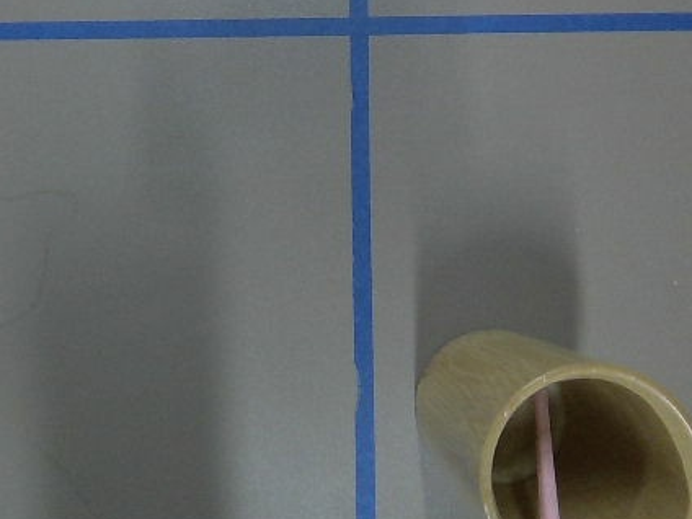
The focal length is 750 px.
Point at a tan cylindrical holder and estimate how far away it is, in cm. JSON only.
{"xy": [635, 483], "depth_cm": 30.4}
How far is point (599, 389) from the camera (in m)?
0.336
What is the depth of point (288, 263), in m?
0.399
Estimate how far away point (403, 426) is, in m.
0.389
